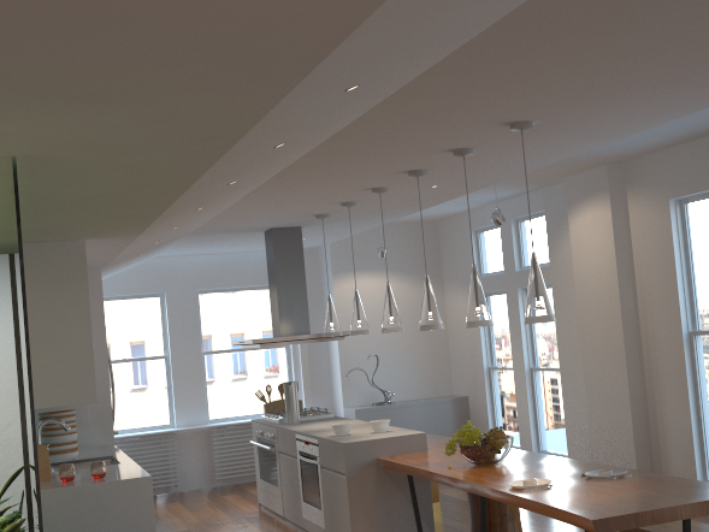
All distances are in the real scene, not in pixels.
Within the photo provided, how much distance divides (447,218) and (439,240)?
0.39 meters

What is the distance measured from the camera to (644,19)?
3.50 metres

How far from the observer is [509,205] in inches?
409

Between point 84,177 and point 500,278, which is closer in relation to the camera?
point 84,177

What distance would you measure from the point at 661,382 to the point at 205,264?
5588mm

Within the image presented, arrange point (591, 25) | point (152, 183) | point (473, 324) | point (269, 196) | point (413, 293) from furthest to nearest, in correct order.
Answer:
point (413, 293), point (269, 196), point (473, 324), point (152, 183), point (591, 25)

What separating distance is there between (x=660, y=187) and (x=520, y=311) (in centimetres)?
270

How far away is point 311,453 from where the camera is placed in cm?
795

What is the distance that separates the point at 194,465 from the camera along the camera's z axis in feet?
38.3

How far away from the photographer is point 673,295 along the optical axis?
786 cm

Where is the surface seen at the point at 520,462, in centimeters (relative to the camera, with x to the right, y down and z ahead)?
(99, 117, 630)

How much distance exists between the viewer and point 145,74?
2.68m

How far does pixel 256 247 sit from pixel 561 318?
347 centimetres

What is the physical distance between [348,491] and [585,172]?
3392mm

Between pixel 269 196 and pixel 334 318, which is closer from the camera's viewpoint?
pixel 269 196

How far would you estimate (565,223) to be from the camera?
936cm

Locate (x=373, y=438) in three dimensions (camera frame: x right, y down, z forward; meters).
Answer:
(0.13, 1.17, 7.24)

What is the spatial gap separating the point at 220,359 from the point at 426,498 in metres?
5.09

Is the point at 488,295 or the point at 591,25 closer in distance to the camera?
the point at 591,25

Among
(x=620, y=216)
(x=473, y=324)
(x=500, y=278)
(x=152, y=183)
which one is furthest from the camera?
(x=500, y=278)

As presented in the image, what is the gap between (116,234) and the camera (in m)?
6.37

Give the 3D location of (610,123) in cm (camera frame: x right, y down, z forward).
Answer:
(132, -74, 545)

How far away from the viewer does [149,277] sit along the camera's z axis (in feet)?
38.3
